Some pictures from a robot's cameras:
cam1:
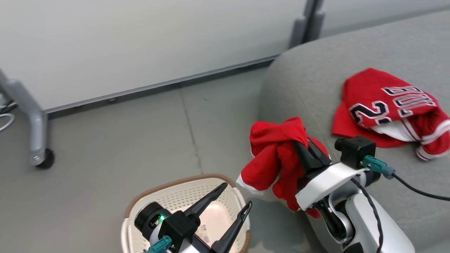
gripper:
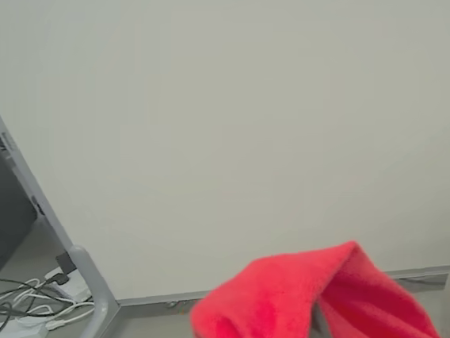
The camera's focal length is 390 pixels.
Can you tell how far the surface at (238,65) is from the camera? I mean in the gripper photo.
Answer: I'd estimate 638 mm.
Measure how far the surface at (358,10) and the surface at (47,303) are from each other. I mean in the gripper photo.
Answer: Estimated: 1077 mm.
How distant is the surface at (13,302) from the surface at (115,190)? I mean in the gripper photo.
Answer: Straight line: 647 mm.
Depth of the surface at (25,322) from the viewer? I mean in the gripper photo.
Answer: The depth is 1058 mm.
